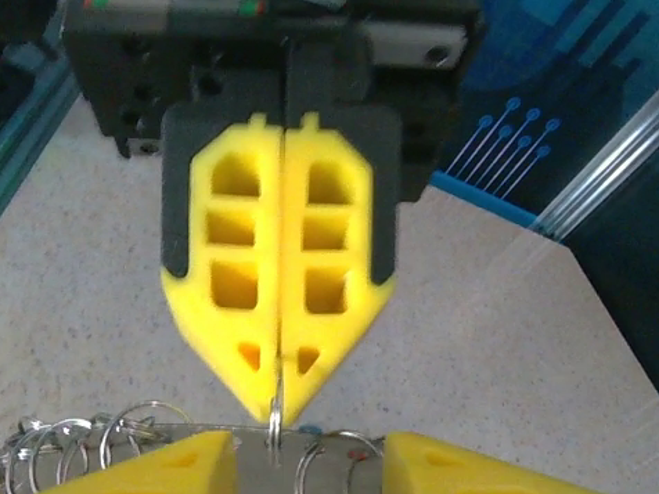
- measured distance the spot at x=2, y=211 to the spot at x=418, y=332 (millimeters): 352
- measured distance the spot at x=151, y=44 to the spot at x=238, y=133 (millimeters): 32
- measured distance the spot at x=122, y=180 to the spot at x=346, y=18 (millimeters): 352
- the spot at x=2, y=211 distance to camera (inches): 14
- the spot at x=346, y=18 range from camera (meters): 0.14
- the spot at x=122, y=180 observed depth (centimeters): 44
